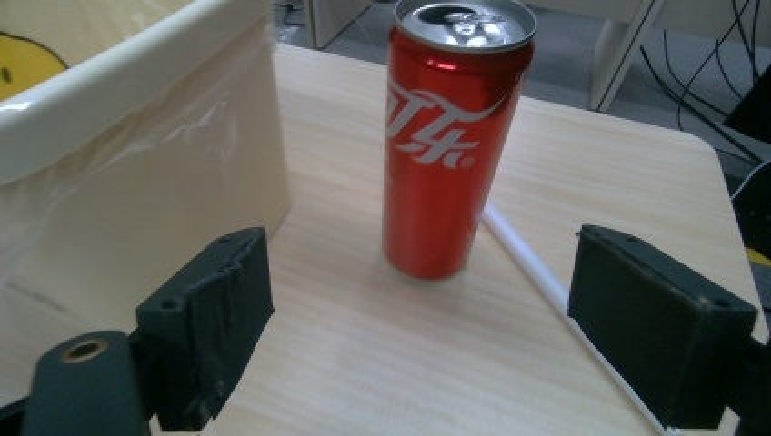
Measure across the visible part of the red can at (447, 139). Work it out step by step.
Physical size ~ 5.3 cm
Edges: (387, 137), (505, 141)
Size in pixels = sqrt((505 - 387)**2 + (141 - 137)**2) = 118 px
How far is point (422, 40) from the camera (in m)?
0.144
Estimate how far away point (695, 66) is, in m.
1.742
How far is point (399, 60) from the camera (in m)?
0.154
